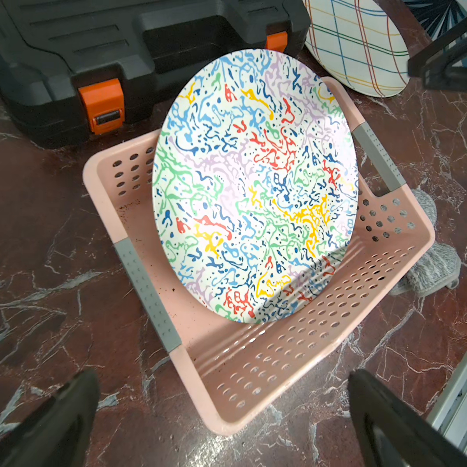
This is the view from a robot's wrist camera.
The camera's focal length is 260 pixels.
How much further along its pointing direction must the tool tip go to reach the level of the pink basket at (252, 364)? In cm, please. 10
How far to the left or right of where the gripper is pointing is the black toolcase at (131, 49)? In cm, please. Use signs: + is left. 8
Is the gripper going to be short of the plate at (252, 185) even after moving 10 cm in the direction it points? Yes.
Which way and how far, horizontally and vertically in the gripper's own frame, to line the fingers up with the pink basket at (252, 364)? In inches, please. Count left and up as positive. [-1, -5]
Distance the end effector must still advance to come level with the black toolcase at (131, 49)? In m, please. 0.22
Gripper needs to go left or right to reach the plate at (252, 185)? right
